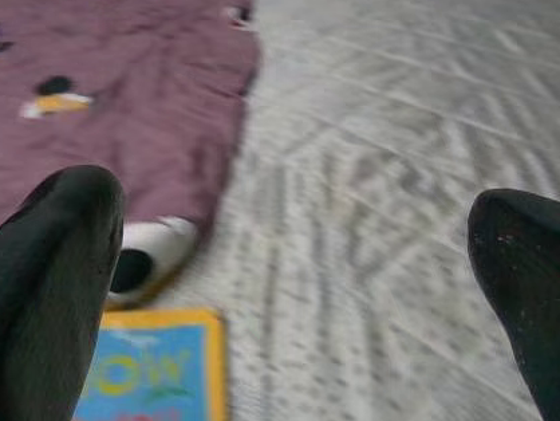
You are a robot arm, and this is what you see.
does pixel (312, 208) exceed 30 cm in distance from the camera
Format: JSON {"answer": true}
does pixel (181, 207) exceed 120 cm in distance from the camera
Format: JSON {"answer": false}
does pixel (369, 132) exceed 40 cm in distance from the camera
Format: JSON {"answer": true}
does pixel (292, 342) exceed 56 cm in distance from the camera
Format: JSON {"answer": false}
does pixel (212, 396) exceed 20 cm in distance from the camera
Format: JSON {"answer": true}
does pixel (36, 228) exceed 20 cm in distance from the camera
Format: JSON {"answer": false}
